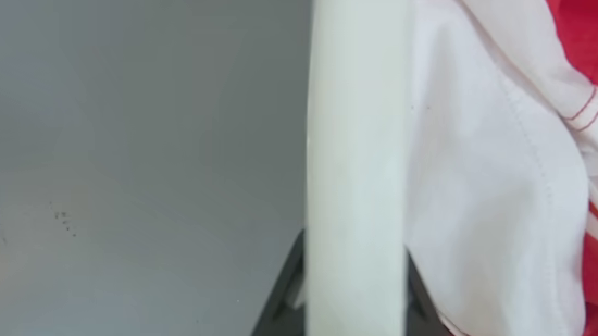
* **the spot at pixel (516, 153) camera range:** 14.3cm
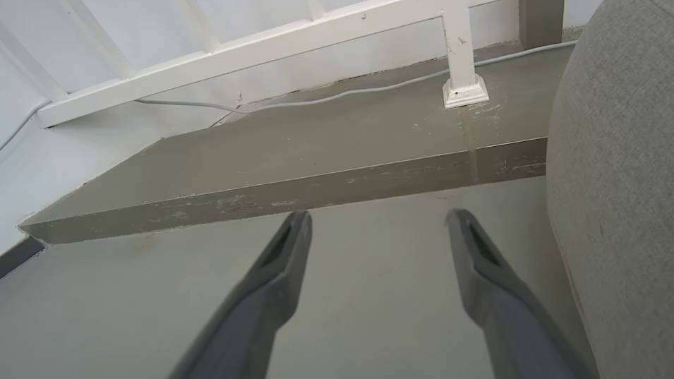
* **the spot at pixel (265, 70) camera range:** 86.3cm
